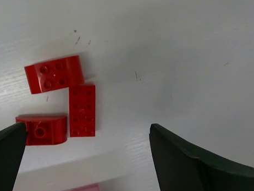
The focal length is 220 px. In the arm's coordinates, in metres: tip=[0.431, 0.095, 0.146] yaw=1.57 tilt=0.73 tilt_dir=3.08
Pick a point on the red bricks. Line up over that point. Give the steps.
Red bricks: at (82, 110)
Going straight down, the gripper lands at: (86, 103)
Gap right in the picture ≈ -0.005 m
Gap up in the picture ≈ -0.008 m
Picture right, in the arm's axes = (cos(yaw), sin(yaw)) = (cos(1.57), sin(1.57)) = (0.001, 1.000)
Picture up, in the arm's axes = (-sin(yaw), cos(yaw)) = (-1.000, 0.001)
Move = gap right × picture right + gap up × picture up = -0.005 × (0.001, 1.000) + (-0.008) × (-1.000, 0.001) = (0.008, -0.005) m
Target = tip + move = (0.431, 0.095) + (0.008, -0.005) = (0.439, 0.090) m
Length of the move = √(0.008² + (-0.005)²) = 0.009 m
Already lined up (within 0.02 m)? 0.009 < 0.02, so yes
